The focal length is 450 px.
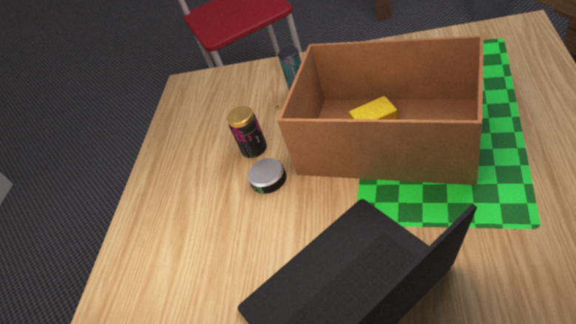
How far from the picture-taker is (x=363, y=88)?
3.616ft

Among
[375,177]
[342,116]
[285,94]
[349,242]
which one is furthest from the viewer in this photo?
[285,94]

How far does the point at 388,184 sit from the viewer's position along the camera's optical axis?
3.070 feet

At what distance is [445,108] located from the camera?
1035mm

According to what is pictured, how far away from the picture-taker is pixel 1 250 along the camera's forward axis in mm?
2096

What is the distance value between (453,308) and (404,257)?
11.6cm

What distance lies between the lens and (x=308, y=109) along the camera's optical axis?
105.2 cm

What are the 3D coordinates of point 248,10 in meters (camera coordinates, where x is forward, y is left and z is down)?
(2.081, 0.181, -0.700)

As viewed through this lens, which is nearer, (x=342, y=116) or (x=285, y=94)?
(x=342, y=116)

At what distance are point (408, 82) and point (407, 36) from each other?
28.2cm

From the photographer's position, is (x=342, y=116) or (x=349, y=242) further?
(x=342, y=116)

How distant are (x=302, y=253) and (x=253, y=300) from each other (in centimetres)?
12.6

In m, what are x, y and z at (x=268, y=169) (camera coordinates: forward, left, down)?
(1.005, 0.044, 0.017)

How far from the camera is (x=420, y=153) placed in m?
0.854

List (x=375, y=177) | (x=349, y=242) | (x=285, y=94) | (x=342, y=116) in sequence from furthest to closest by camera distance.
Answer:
(x=285, y=94)
(x=342, y=116)
(x=375, y=177)
(x=349, y=242)

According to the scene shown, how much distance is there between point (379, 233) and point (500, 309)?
23.8cm

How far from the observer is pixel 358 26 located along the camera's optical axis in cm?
260.2

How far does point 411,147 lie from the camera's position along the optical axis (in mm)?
849

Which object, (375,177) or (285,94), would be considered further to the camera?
(285,94)

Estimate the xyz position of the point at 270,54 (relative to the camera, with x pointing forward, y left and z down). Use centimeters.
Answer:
(263.8, 10.3, -62.9)

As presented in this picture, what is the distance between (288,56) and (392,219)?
489 mm

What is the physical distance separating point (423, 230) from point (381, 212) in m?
0.086

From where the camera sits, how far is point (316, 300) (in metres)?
0.788
